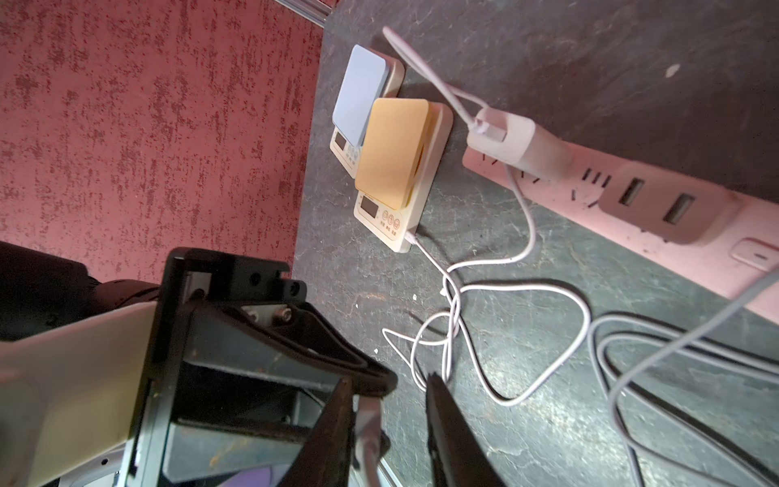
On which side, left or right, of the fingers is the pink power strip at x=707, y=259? For the pink power strip at x=707, y=259, it's right.
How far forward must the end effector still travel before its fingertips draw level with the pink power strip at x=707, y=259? Roughly 2.3 inches.
